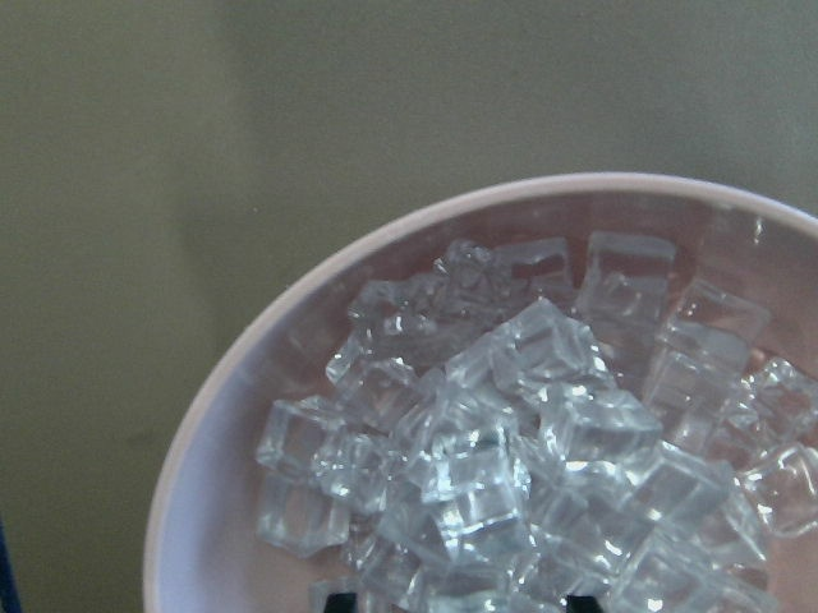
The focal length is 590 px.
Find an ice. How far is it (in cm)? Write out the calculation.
Position in the image: (302, 520)
Opposite edges: (261, 501), (344, 540)
Size in pixels = sqrt((344 - 261)^2 + (540 - 501)^2) = 92 px
Physical size ≈ 2.9 cm
Distance = focal length * physical size / size in pixels = 590 * 2.9 / 92 = 18.6 cm
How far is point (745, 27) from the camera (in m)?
0.200
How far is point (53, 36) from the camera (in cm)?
20.7
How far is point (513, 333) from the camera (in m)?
0.168
